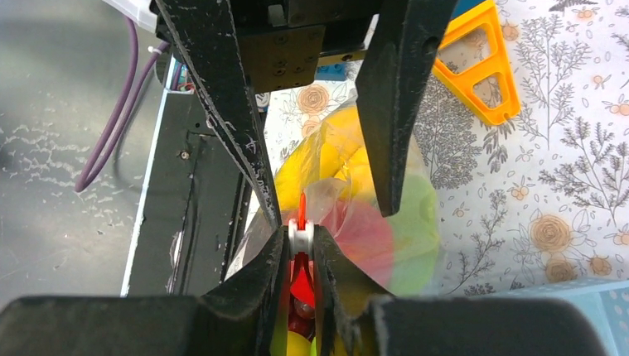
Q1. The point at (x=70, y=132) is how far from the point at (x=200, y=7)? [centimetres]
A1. About 49.0 cm.

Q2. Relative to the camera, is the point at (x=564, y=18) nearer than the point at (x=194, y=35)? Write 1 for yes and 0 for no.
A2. 0

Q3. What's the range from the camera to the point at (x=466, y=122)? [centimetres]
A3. About 41.5 cm.

